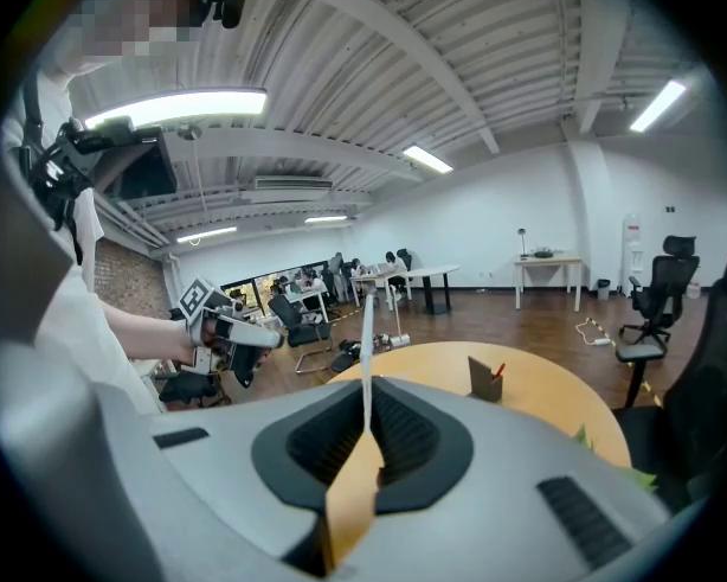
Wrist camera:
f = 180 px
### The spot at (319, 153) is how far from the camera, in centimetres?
That's 199.3 centimetres.

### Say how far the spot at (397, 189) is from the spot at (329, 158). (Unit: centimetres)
That's roughly 258.0 centimetres.

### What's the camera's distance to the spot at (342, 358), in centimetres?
I'd say 223.2 centimetres.

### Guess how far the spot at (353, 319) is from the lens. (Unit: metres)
I'd estimate 3.723 metres.

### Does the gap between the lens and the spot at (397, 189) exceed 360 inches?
No

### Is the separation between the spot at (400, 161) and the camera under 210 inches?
Yes

